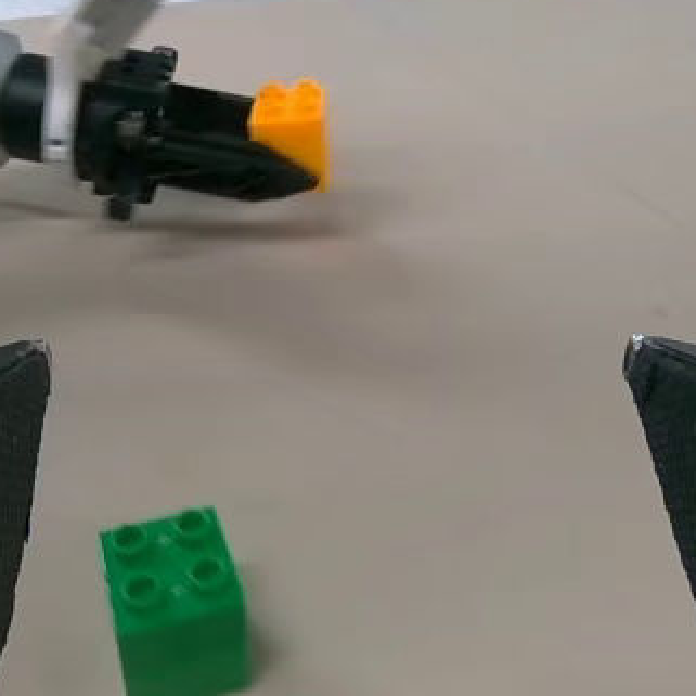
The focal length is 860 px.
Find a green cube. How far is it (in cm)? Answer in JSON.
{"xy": [170, 571], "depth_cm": 20.2}
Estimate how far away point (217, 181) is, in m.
0.368
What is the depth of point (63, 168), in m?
0.359
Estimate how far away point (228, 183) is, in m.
0.367
